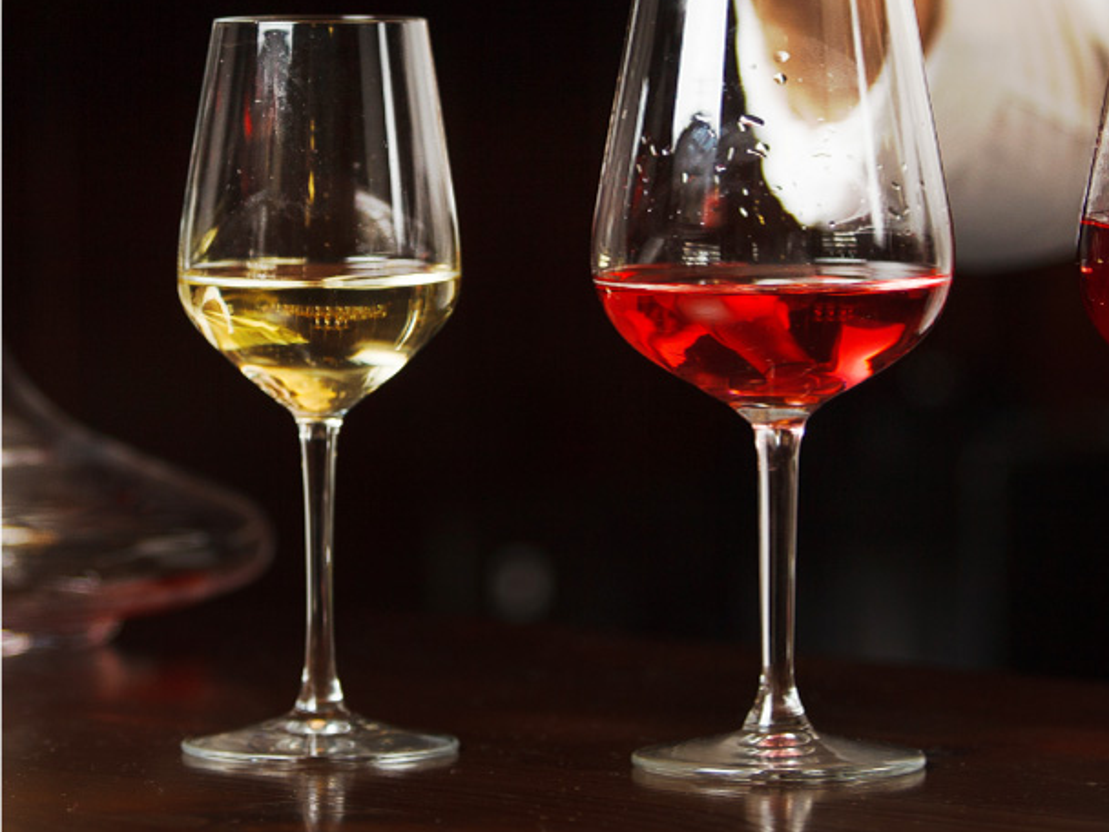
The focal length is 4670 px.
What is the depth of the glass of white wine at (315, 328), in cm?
123.2
